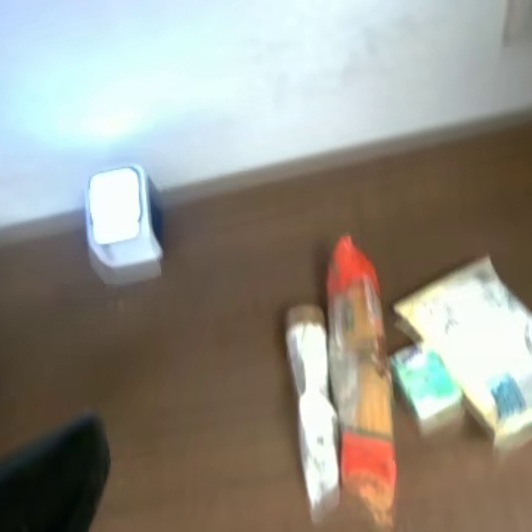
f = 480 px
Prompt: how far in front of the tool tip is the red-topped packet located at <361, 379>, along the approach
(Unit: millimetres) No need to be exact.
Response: 334

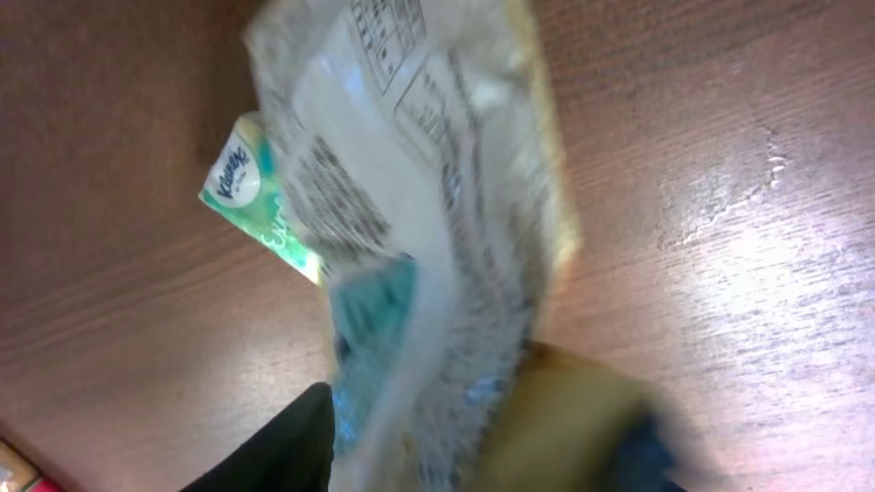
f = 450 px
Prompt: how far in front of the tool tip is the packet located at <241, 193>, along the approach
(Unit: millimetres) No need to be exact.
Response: 128

